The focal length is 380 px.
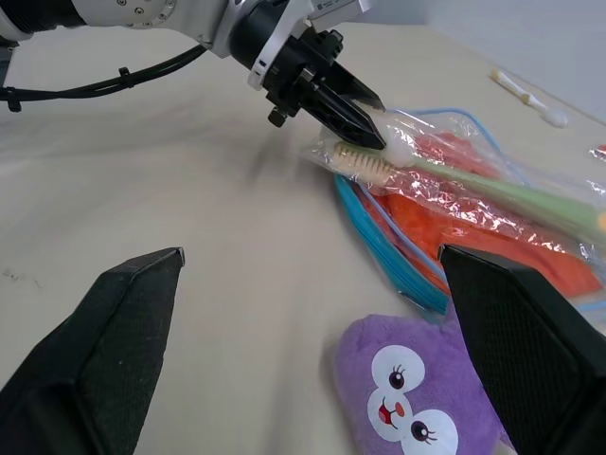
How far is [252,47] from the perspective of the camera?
0.840ft

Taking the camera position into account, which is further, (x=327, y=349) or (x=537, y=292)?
(x=327, y=349)

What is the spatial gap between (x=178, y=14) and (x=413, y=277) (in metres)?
0.237

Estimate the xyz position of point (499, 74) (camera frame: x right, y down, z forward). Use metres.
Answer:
(0.367, -0.275, 0.669)

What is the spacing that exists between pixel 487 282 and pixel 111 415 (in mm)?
76

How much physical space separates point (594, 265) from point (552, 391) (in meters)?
0.283

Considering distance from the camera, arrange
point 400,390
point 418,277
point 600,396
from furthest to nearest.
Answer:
point 418,277, point 400,390, point 600,396

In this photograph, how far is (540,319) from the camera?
0.063m

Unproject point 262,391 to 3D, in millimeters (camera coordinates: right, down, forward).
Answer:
(-19, 89, 202)

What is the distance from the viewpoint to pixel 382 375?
0.178 meters

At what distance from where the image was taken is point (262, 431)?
0.612 ft

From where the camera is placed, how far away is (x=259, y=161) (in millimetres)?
352

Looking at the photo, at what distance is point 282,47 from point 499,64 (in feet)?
2.214

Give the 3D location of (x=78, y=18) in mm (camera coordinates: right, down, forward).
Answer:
(-143, -136, 241)

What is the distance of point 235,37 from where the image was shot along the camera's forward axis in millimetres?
258

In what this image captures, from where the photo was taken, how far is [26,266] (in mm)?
237

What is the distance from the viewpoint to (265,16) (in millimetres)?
247

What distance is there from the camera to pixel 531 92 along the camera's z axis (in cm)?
65.8

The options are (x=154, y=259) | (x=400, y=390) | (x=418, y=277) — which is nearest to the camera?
(x=154, y=259)

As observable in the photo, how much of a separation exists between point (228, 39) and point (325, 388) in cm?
23.7

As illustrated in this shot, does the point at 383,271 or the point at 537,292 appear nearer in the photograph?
the point at 537,292

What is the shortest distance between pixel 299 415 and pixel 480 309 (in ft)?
0.472

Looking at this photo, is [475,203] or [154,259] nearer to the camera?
[154,259]
